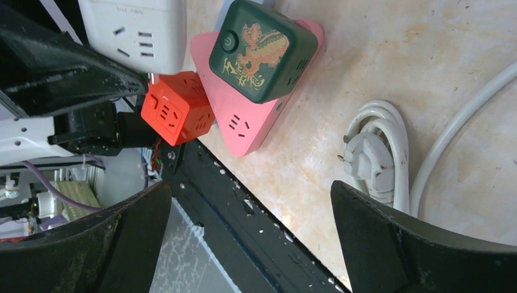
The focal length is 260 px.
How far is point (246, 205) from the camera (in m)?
0.33
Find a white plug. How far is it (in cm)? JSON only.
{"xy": [367, 158], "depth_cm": 18.0}
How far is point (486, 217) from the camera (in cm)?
16.4
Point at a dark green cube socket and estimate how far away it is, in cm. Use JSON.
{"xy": [264, 48], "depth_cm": 17.6}
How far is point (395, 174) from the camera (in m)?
0.17
